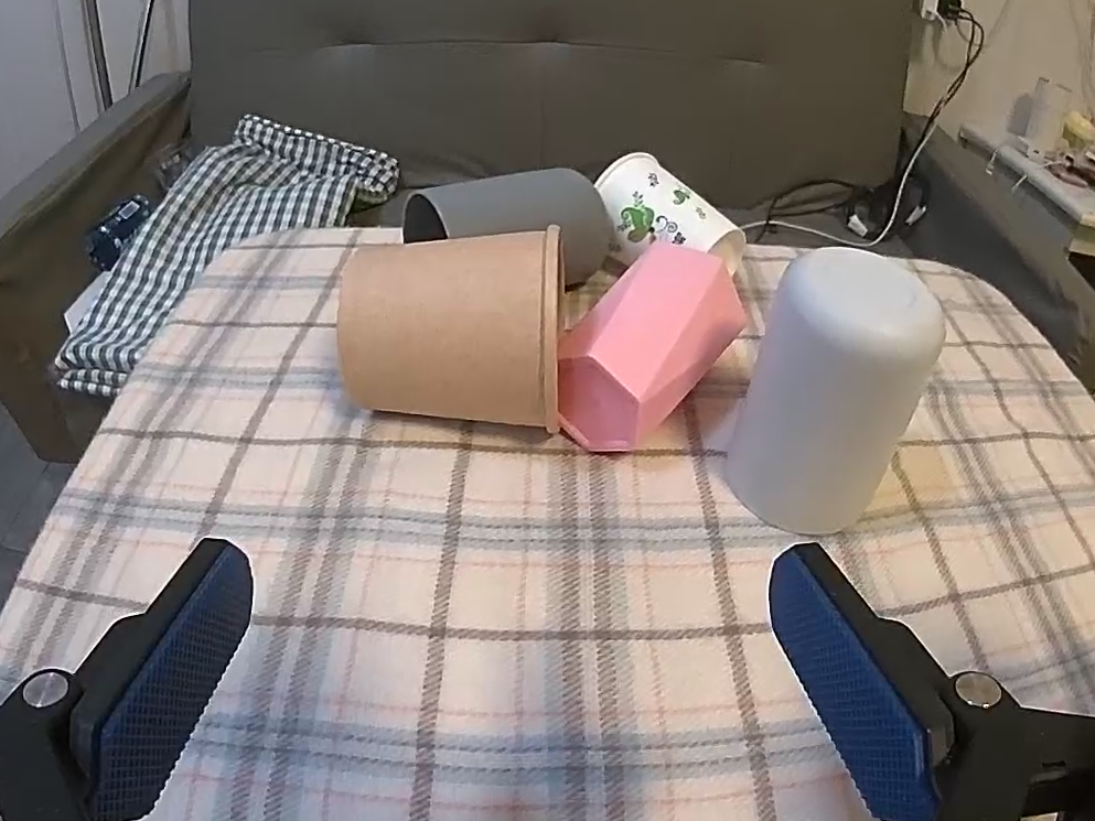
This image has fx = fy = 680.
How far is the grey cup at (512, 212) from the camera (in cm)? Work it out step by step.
Actual size ≈ 10.7 cm
Endpoints: (427, 188), (611, 240)
Size in pixels = √((611 - 427)² + (240 - 188)²) = 191 px
Distance = focal length × actual size / size in pixels = 680 × 10.7 / 191 = 38.1 cm
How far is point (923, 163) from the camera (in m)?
0.90
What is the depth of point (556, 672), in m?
0.21
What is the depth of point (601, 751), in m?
0.19
